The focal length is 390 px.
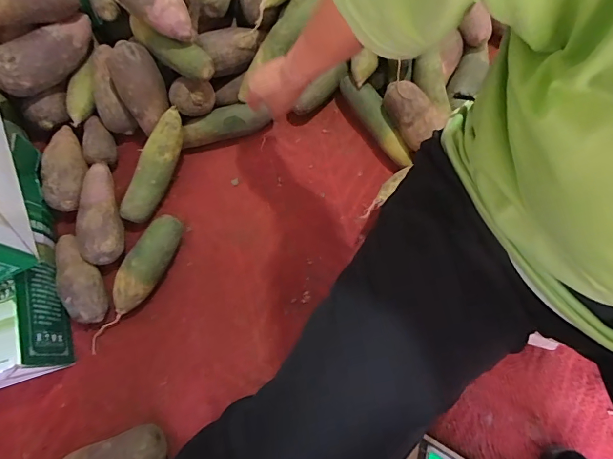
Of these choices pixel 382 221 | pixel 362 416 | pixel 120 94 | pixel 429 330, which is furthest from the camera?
pixel 120 94

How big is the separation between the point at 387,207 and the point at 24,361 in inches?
20.29

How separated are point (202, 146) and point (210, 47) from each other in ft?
0.559

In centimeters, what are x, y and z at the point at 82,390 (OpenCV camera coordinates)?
(-35.8, 25.8, 62.0)

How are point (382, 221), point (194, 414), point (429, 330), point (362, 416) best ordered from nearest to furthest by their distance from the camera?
point (362, 416) → point (429, 330) → point (382, 221) → point (194, 414)

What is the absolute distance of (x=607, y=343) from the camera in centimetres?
29.3

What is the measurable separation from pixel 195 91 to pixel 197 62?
57 millimetres

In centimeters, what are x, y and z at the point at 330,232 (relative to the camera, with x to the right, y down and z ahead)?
(4.3, 0.6, 69.7)

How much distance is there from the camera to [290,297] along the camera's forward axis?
2.182 feet

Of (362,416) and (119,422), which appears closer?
(362,416)

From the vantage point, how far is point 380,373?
0.310 metres

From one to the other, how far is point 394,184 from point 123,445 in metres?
0.560

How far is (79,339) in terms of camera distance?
2.102 ft

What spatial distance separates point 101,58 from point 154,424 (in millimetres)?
626

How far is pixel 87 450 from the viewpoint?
0.562 meters

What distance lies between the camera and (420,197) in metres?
0.371

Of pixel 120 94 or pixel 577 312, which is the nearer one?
pixel 577 312

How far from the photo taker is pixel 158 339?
644mm

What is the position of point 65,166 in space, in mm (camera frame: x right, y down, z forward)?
(-405, -106, 652)

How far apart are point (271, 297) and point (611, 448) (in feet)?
1.889

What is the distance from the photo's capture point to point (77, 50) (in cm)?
66.9

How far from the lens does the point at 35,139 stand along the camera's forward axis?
2.488 ft

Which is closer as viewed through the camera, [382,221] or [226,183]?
[382,221]
